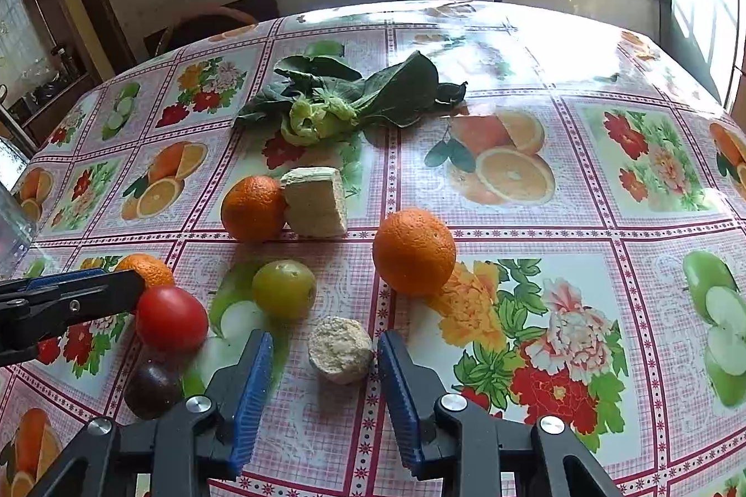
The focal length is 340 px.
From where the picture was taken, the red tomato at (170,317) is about 13.3 centimetres away.
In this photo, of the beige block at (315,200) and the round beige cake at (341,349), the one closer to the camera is the round beige cake.
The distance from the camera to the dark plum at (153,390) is 11.7 centimetres.
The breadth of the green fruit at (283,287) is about 2.7 centimetres.
